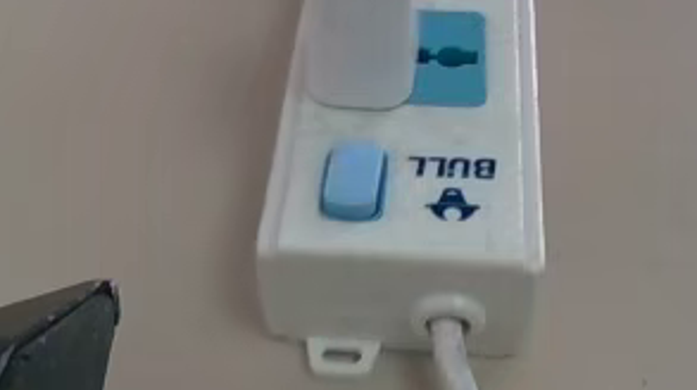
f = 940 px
Query: x, y, z in inches of the power strip relative to the camera (x right, y down, z forward)?
Result: 0.6, -0.2, 7.3
Query: Relative to the camera, what is the 3D location of the light blue switch? Give three values in inches along the axes x right, y down, z forward.
Result: 0.2, -0.6, 7.4
